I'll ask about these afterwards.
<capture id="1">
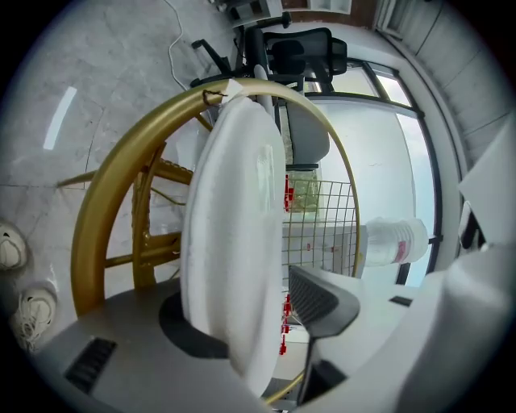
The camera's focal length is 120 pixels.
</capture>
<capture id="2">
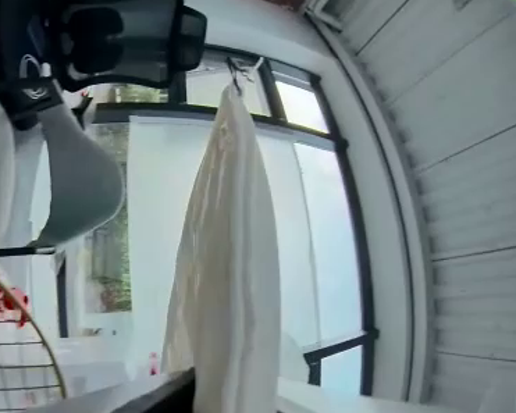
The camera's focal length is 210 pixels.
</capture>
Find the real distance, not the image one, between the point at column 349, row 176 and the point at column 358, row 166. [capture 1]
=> 109.5 centimetres
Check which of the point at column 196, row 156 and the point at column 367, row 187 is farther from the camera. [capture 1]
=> the point at column 367, row 187
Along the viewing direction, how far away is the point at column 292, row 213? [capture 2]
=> 156.5 centimetres
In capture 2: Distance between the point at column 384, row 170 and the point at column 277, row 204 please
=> 97.1 centimetres
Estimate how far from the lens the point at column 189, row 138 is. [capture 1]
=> 56.6 centimetres
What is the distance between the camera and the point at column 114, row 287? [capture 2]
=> 86.5 centimetres
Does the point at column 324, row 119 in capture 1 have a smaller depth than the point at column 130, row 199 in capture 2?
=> yes
